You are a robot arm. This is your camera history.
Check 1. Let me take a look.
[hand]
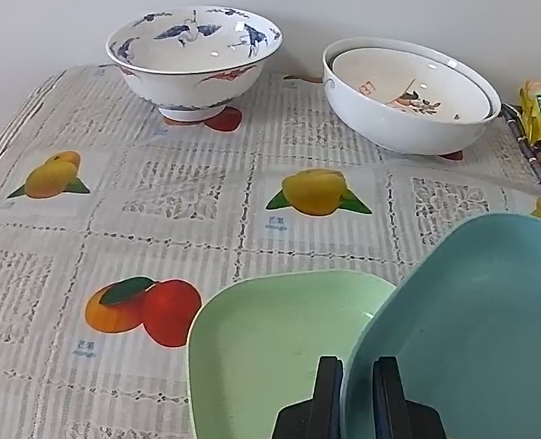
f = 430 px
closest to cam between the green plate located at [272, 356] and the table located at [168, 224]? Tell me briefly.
Going with the green plate.
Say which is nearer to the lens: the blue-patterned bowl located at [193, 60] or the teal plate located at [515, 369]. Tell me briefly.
It's the teal plate.
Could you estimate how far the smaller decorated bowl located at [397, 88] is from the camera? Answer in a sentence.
The camera is 49.5 cm from the smaller decorated bowl located at [397, 88].
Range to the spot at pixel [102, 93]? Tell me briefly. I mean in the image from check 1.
Roughly 47.6 cm.
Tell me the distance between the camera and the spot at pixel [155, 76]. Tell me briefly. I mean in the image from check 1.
Its depth is about 35.9 cm.
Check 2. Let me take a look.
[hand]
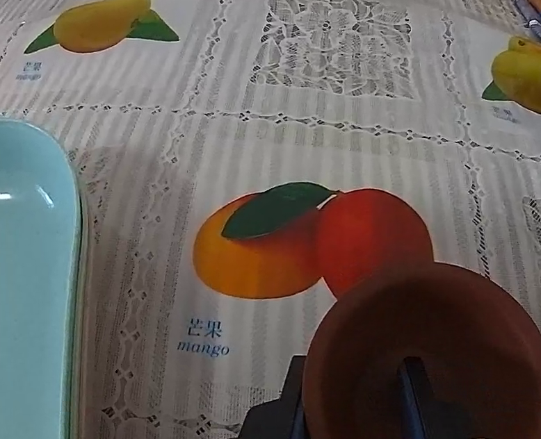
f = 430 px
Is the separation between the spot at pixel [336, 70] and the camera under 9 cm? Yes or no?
no
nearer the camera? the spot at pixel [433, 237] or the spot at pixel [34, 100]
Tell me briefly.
The closer one is the spot at pixel [433, 237].
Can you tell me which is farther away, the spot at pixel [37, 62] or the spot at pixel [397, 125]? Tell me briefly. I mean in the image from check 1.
The spot at pixel [37, 62] sits farther back.
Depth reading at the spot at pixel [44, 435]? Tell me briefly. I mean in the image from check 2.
It's about 10.5 cm away.
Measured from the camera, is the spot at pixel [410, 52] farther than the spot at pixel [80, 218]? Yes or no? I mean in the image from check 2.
yes
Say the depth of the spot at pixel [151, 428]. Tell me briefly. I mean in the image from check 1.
About 22.6 cm from the camera.
